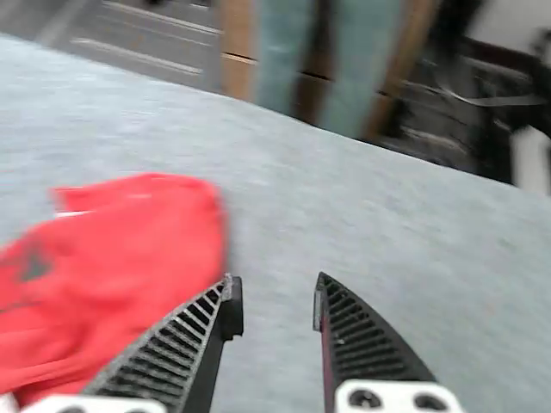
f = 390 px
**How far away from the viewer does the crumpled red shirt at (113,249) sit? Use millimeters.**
298 mm

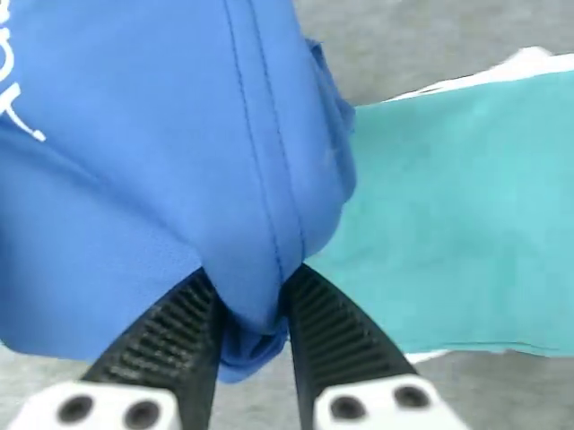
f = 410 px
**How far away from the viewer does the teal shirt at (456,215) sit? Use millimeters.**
214 mm

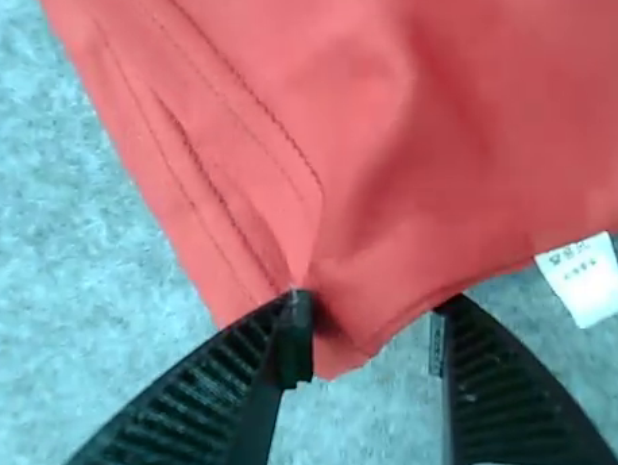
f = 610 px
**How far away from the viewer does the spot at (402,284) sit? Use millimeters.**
133 mm

